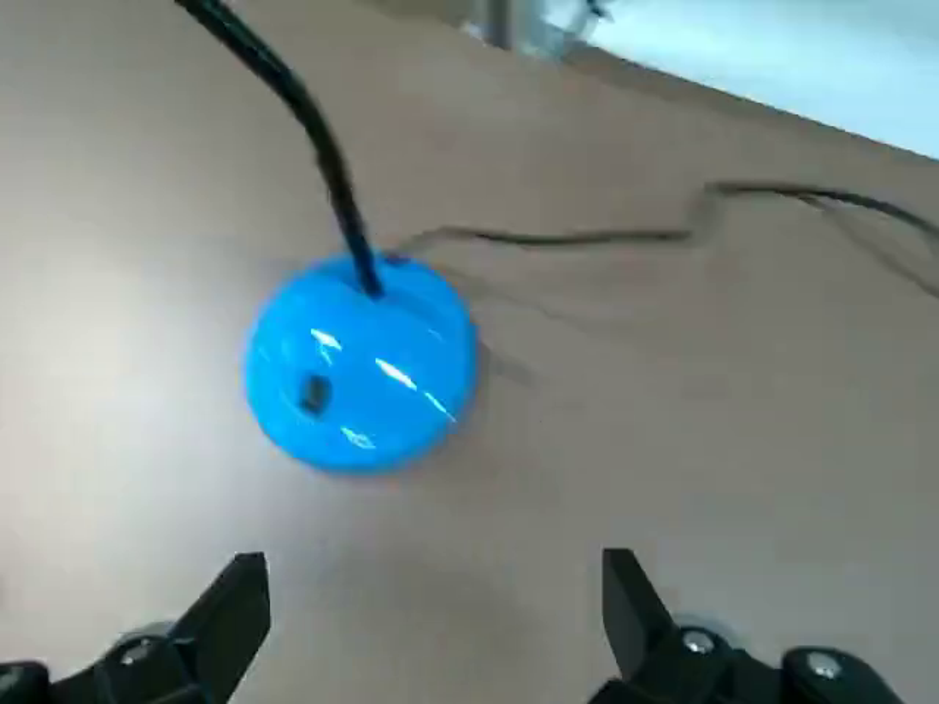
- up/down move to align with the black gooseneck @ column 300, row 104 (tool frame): Up by 144 mm
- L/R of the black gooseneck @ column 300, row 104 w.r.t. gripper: Left
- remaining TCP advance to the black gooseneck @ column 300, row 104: 83 mm
